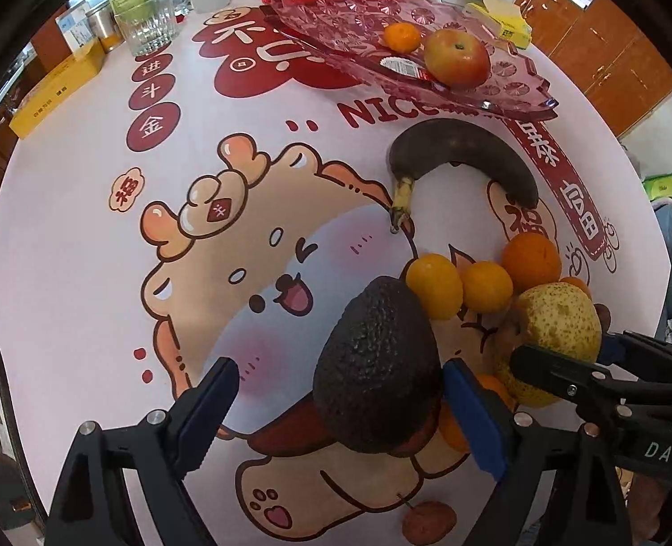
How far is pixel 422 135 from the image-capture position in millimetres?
163

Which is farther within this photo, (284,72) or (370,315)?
(284,72)

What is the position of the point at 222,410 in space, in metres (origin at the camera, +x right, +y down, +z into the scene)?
(-0.044, 0.053, 0.090)

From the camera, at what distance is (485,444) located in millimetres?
64

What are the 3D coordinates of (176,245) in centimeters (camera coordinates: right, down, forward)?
(-9.9, -1.8, 15.0)

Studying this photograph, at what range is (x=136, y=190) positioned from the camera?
15.7cm

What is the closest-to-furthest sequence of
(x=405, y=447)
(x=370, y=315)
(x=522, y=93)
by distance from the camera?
(x=370, y=315), (x=405, y=447), (x=522, y=93)

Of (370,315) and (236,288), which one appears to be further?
(236,288)

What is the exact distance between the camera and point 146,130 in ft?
0.57

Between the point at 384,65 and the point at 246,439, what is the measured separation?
33.0 centimetres

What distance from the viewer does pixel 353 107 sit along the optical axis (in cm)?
19.6

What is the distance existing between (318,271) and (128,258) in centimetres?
12.9

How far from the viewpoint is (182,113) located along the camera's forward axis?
0.591ft

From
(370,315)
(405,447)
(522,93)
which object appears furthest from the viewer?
(522,93)

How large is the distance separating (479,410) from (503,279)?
9.3 cm

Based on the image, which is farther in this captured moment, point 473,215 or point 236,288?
point 473,215

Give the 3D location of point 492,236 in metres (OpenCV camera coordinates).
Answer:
(0.114, -0.028, 0.178)

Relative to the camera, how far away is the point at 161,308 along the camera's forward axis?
13.9cm

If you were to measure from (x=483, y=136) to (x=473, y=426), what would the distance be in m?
0.20

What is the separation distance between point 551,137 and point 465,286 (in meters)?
0.28

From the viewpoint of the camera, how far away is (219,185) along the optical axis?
164 millimetres

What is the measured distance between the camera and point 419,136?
0.535ft
